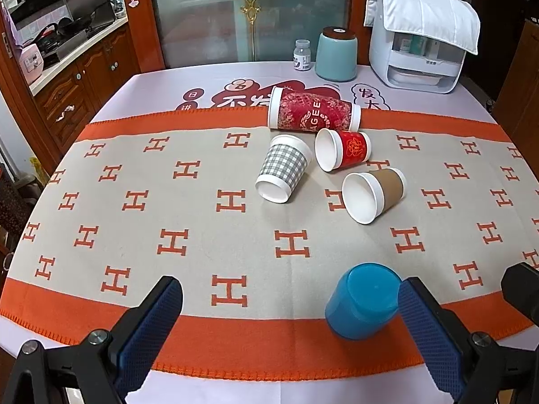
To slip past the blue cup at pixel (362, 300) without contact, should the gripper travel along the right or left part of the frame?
Left.
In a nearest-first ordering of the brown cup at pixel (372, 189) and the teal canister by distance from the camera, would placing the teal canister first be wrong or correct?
Wrong.
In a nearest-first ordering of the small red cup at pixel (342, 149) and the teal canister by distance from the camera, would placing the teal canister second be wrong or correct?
Correct.
